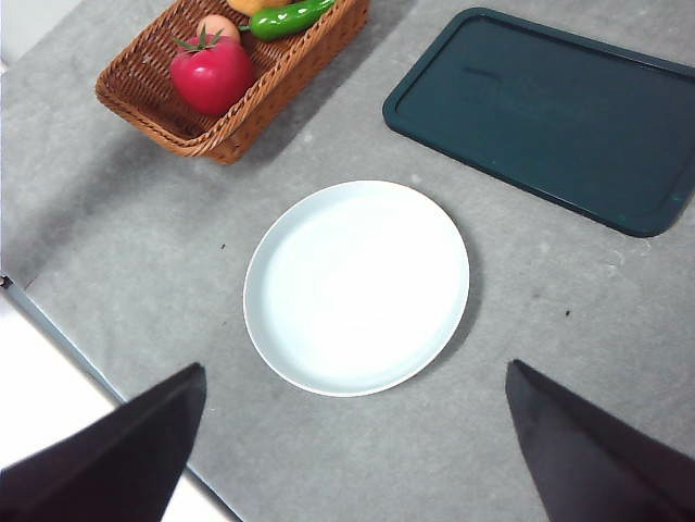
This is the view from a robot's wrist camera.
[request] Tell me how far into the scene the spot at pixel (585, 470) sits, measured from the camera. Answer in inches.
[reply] 3.4 in.
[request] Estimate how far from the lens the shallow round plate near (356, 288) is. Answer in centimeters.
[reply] 40.3 cm.
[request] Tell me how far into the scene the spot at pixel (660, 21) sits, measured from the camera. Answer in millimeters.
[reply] 447 mm.
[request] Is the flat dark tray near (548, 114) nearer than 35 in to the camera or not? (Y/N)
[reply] Y.
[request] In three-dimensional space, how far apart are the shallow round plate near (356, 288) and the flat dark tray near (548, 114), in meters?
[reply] 0.227 m.
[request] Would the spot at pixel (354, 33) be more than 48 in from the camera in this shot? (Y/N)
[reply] N.
